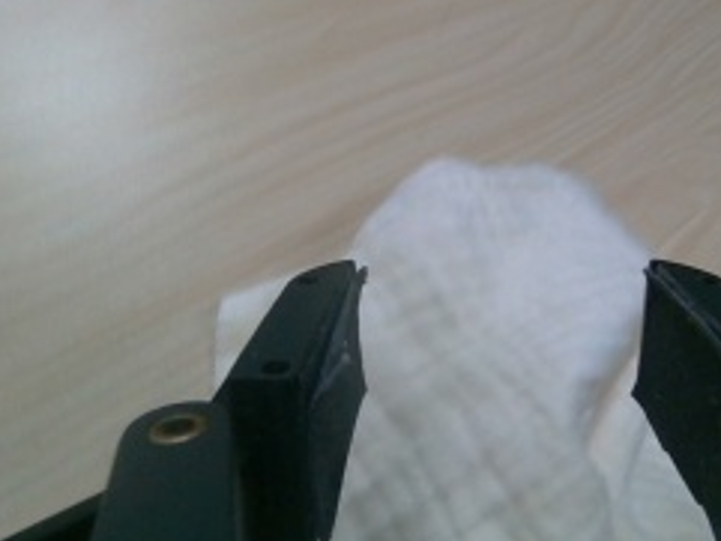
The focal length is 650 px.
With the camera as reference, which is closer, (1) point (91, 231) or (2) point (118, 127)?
(1) point (91, 231)

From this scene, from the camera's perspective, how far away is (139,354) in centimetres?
20.7

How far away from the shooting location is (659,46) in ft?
1.239

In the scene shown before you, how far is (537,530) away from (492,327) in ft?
0.223

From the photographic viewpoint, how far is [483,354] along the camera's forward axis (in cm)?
21.2

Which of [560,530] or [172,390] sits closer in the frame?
[560,530]

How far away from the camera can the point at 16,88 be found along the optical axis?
275 mm

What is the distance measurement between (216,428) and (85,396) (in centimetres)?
14.5

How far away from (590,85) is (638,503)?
9.07 inches

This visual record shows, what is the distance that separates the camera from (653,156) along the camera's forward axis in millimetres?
305

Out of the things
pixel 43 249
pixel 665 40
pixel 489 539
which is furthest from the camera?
pixel 665 40

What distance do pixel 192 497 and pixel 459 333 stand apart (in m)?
0.166

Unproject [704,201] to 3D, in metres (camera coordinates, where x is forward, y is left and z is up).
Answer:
(0.288, -0.162, 0.033)

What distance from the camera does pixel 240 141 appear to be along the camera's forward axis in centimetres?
27.2

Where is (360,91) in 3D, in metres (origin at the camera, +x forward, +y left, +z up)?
(0.305, -0.001, 0.084)

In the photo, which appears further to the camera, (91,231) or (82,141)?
(82,141)

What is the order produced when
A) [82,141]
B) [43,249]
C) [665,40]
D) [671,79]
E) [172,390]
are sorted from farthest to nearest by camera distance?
[665,40]
[671,79]
[82,141]
[43,249]
[172,390]

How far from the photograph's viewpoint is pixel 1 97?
0.270 meters

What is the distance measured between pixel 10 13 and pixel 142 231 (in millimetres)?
143

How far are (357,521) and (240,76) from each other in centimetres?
20.4

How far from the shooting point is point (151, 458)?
65 millimetres

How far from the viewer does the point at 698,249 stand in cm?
26.7

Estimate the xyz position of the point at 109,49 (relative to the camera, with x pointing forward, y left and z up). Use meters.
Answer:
(0.298, 0.108, 0.097)
